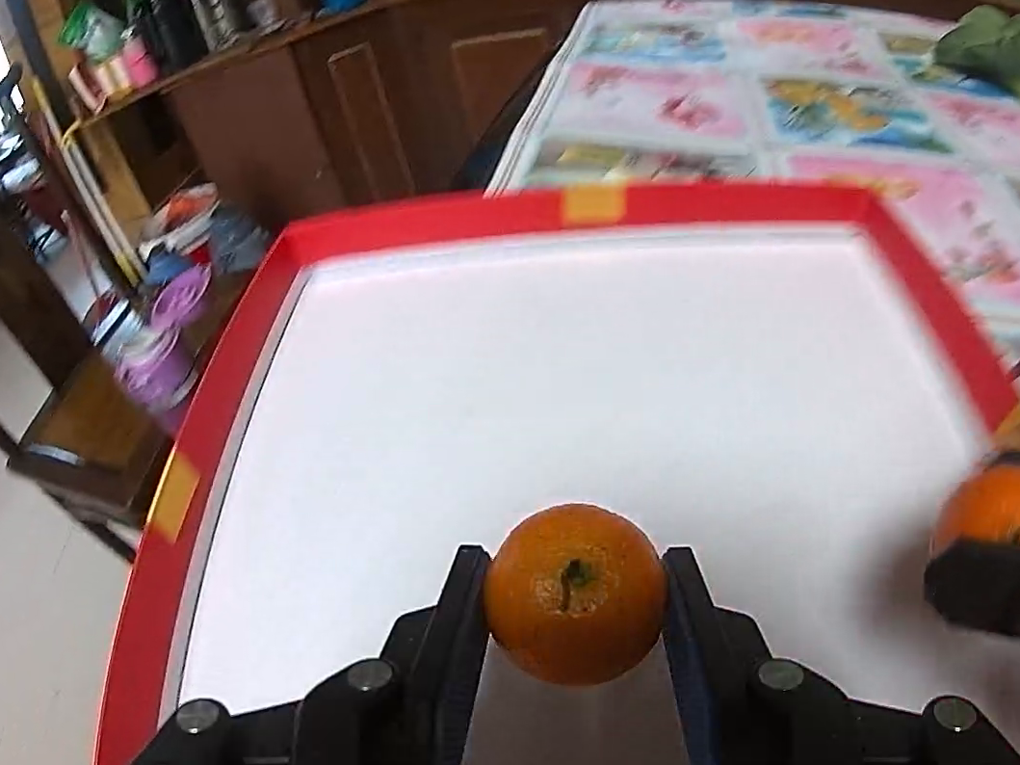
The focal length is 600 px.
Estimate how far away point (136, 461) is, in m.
0.56
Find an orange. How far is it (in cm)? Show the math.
Position in the image: (573, 585)
Edges: (483, 594), (665, 594)
Apparent size = 665 - 483 = 182 px
Actual size ≈ 3.2 cm
Depth = focal length × actual size / apparent size = 600 × 3.2 / 182 = 10.5 cm
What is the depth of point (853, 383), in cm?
18.7
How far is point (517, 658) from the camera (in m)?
0.10
